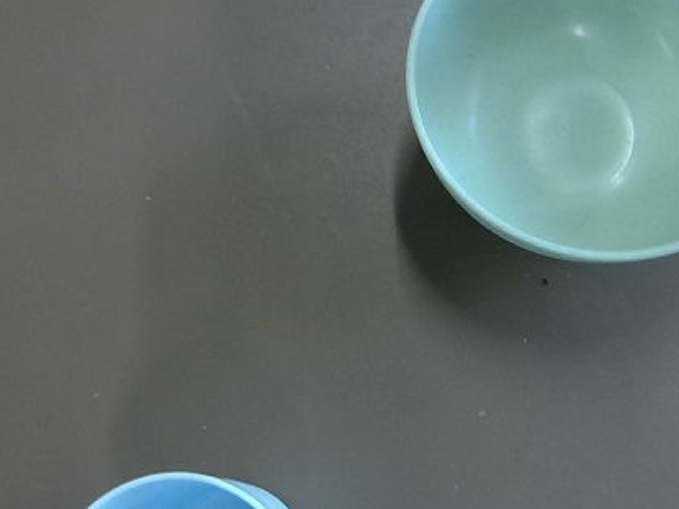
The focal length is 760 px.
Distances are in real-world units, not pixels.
As the crow flies, the point at (x=43, y=369) to the point at (x=185, y=247) is 7.7 centimetres.
The point at (x=185, y=247) is at a depth of 32.1 centimetres.
The camera's distance to the point at (x=656, y=300) comes out to 30.2 centimetres.
In the real scene, the point at (x=229, y=148) and the point at (x=452, y=33) are separated by 10.6 centimetres, point to point.
The range from the camera to the point at (x=43, y=369) is 31.4 centimetres.
Judging by eye, the point at (x=532, y=143) is 31.1 centimetres from the camera.
The direct distance between the point at (x=532, y=143) and the point at (x=656, y=300) works out to 8.0 centimetres.
Along the camera's viewing axis, the point at (x=28, y=470) is 30.6 centimetres out.
